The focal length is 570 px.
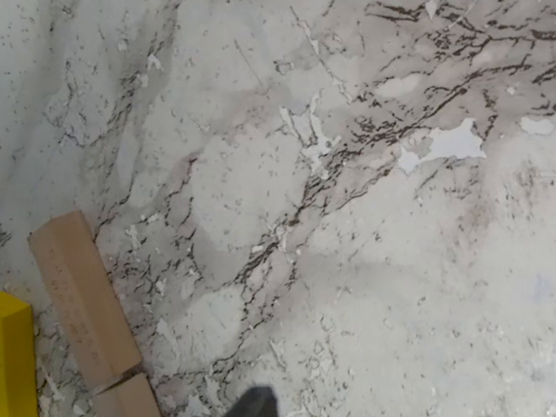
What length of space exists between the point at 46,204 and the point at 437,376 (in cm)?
22.4

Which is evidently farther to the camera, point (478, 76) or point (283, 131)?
point (283, 131)

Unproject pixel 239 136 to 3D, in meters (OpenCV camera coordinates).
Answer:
(-0.014, -0.028, 0.246)

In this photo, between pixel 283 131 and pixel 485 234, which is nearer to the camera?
pixel 485 234

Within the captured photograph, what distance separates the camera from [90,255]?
1.054 feet

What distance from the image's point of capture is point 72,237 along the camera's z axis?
319mm

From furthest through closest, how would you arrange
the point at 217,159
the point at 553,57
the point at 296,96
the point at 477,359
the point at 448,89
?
1. the point at 217,159
2. the point at 296,96
3. the point at 477,359
4. the point at 448,89
5. the point at 553,57

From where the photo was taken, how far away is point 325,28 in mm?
205

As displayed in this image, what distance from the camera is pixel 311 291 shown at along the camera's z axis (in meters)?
0.242

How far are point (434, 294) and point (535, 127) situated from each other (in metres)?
0.069

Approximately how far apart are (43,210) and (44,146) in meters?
0.033

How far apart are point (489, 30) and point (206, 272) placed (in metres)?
0.164

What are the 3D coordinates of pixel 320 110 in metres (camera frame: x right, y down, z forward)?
(0.016, -0.034, 0.216)

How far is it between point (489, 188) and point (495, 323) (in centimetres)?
4.4

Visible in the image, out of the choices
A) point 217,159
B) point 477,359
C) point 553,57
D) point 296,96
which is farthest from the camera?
point 217,159

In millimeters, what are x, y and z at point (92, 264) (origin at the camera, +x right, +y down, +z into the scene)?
(-82, 21, 321)

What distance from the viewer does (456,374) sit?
207mm

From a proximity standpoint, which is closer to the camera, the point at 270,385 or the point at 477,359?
the point at 477,359

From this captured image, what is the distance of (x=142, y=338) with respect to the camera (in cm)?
32.0

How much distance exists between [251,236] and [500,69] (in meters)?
0.127

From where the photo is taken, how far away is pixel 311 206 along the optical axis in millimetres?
230

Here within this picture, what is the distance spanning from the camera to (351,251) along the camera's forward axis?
22.3 centimetres

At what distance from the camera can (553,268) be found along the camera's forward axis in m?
0.172
